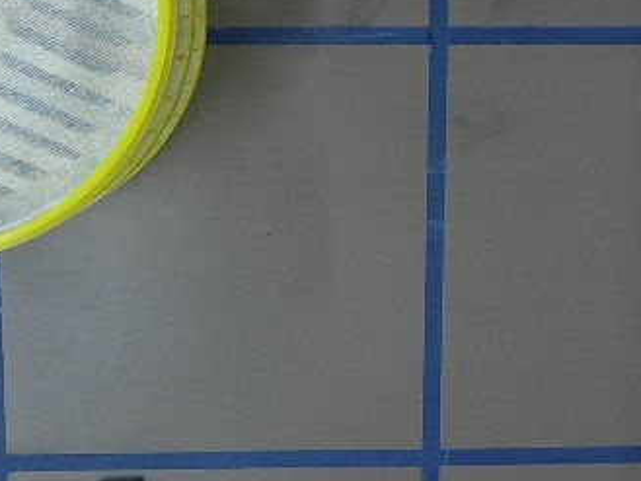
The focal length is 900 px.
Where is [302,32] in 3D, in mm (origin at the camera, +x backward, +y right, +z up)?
(-474, -10, 111)

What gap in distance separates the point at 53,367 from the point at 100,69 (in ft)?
0.64

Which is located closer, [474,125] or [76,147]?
[76,147]

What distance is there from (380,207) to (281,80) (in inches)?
3.46

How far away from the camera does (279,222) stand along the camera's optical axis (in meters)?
0.50

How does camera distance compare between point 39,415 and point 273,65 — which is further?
point 39,415

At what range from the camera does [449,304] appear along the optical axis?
50.5 cm

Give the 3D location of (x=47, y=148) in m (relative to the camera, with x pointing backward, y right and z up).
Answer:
(-0.401, -0.121, 0.041)

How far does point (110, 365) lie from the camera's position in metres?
0.51

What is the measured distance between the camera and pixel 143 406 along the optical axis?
518 millimetres

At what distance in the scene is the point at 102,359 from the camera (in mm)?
512

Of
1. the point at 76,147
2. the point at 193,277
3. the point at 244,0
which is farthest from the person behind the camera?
the point at 193,277

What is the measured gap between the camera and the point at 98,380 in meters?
0.52

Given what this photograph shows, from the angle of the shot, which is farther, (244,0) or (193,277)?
(193,277)

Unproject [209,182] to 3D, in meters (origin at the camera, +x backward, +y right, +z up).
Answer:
(-0.492, -0.060, 0.032)

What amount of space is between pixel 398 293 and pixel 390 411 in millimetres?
69

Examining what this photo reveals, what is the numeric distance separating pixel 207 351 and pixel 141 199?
0.09 m

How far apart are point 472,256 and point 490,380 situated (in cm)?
7.2

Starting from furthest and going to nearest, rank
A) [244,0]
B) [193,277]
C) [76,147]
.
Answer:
[193,277]
[244,0]
[76,147]

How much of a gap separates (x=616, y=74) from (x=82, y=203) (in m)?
0.29

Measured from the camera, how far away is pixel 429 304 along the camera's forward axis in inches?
19.88

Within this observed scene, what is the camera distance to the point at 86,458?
0.52m

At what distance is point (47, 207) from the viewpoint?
1.330ft
